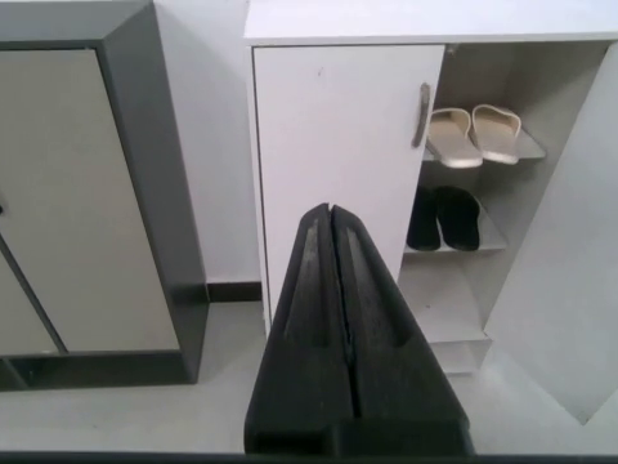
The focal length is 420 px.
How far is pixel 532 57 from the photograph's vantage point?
0.76 metres

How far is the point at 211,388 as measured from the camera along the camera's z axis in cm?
100.7

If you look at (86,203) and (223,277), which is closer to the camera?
(86,203)

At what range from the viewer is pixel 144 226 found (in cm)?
68.0

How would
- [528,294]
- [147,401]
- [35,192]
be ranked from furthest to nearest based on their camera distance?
[147,401]
[528,294]
[35,192]

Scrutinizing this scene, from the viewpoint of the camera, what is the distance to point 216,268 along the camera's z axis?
113.8cm

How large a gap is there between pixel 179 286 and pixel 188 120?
1.117 ft

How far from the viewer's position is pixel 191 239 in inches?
38.27

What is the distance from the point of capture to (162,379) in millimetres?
989

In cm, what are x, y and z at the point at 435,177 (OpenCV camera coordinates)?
(28.3, -12.3, 97.0)

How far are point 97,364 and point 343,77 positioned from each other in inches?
33.08

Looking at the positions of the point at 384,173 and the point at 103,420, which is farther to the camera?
the point at 103,420

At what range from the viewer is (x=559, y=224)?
2.338 feet

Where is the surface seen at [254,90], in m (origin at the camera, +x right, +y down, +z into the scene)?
(-0.072, -0.181, 0.549)

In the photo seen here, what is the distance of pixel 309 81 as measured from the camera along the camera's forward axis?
21.85 inches

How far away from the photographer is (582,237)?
2.240ft

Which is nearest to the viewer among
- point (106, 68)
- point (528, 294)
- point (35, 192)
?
point (106, 68)

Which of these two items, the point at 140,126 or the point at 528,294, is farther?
the point at 528,294

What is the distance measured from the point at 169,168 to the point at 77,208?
19.6cm

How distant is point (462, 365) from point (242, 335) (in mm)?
548

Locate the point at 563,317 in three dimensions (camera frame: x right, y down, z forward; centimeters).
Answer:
(44.3, 15.0, 75.6)

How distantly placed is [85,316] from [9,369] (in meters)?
0.29

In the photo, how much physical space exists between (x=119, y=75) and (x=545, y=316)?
0.81 meters
